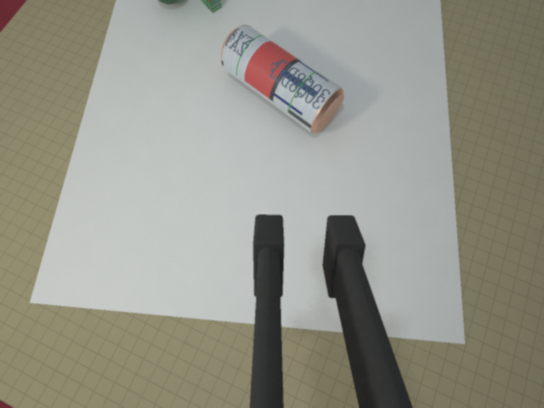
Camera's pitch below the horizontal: 73 degrees
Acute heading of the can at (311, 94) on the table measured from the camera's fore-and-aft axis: 45 degrees
